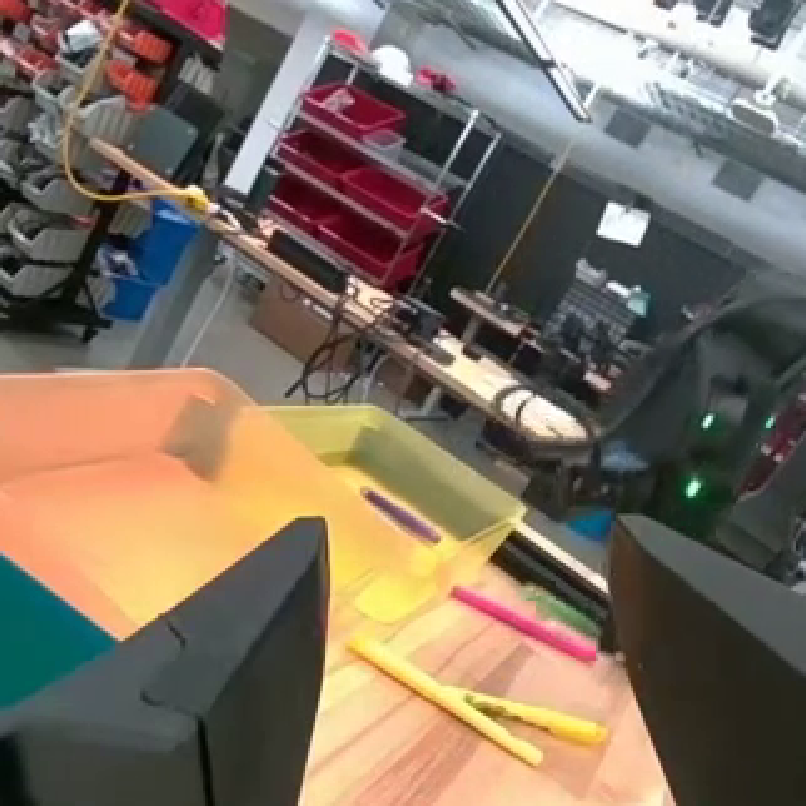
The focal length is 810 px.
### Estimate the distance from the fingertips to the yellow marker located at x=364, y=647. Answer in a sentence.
Measured from the fingertips, the yellow marker located at x=364, y=647 is 41.7 centimetres away.

